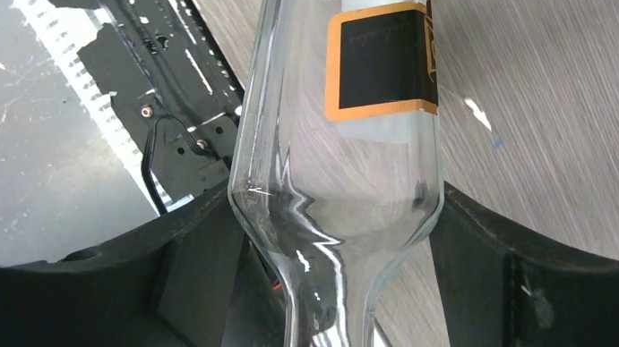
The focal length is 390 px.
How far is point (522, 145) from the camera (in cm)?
28.3
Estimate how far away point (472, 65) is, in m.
0.272
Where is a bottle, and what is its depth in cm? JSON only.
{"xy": [335, 183], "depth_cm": 11.4}
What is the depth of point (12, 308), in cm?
4.8
